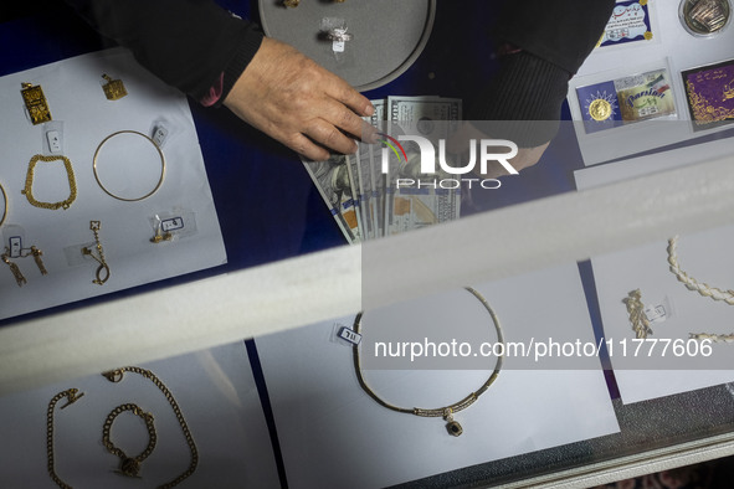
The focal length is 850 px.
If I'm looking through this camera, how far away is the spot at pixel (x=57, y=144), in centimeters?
The spot at pixel (x=57, y=144) sits about 76.2 cm away.
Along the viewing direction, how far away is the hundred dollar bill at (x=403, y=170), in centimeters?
Estimated at 77.2 cm.
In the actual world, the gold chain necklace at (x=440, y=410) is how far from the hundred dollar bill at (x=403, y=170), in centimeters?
21.9 cm
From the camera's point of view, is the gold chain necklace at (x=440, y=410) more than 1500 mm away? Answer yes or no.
No
